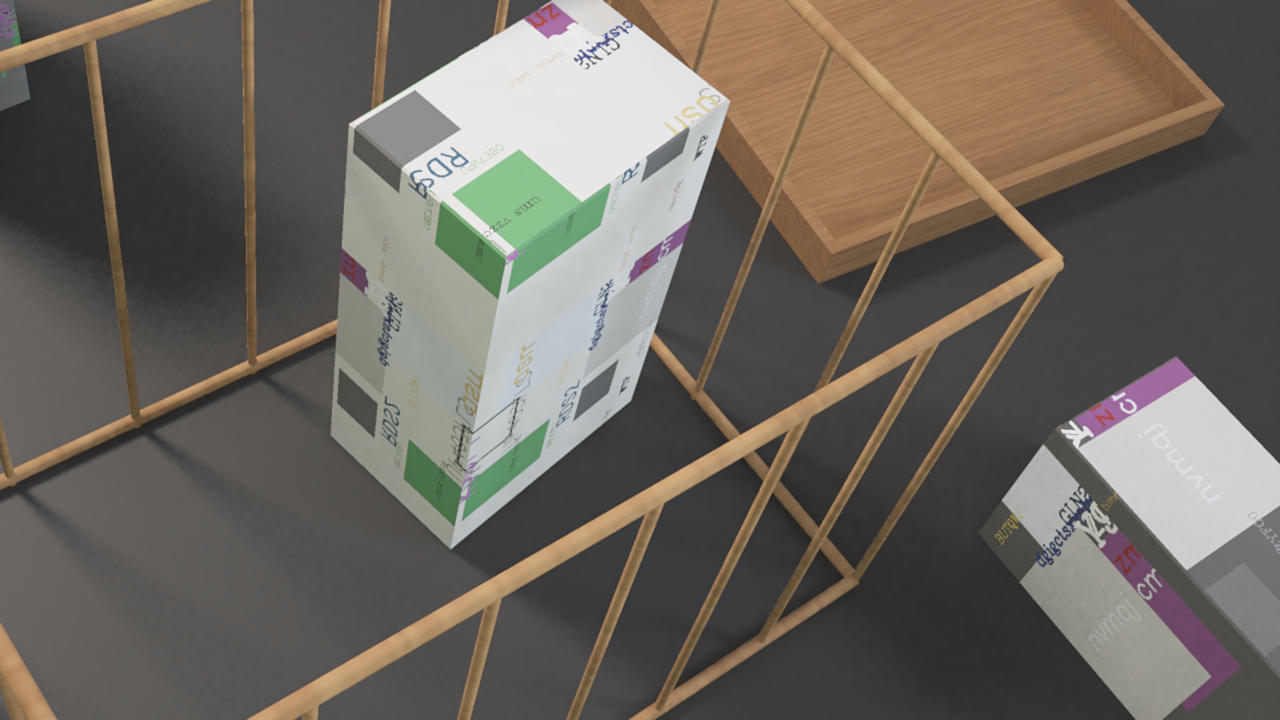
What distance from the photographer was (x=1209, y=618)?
52.0 centimetres

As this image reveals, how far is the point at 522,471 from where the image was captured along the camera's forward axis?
22.17 inches

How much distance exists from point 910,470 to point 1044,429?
63mm

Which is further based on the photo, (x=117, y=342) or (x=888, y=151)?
(x=888, y=151)

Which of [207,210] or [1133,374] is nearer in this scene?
[207,210]

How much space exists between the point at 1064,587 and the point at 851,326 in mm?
138

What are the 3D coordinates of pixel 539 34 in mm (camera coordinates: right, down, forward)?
(-30, -96, 477)

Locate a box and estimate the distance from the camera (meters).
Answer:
[511, 255], 0.429 meters

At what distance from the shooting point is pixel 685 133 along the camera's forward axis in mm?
467

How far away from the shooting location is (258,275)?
0.610 metres

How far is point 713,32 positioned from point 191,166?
0.240 meters

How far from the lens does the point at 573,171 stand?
449 millimetres

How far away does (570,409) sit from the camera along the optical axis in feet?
1.831

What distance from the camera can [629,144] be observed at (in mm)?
459

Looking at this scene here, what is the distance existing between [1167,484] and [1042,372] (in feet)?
0.400

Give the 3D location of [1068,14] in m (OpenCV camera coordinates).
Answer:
(0.207, -0.167, 0.781)

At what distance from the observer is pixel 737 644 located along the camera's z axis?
560 mm
